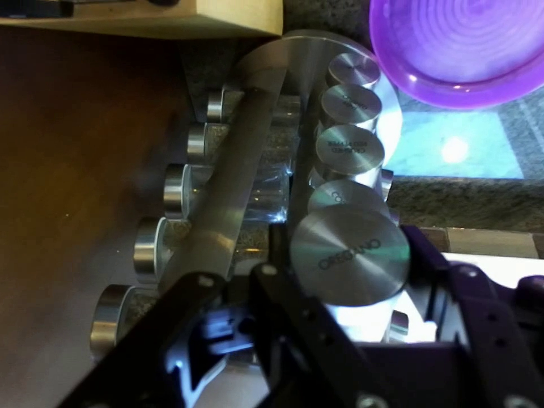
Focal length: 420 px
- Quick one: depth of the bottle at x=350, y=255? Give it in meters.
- ~0.145 meters
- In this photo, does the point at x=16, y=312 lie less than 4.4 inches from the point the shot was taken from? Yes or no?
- no
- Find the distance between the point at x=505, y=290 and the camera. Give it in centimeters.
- ~12.6 centimeters
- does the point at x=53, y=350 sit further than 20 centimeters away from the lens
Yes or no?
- yes
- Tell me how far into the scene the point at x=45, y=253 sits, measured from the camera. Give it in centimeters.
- ~25.6 centimeters
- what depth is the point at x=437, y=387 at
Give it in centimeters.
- ~8.4 centimeters
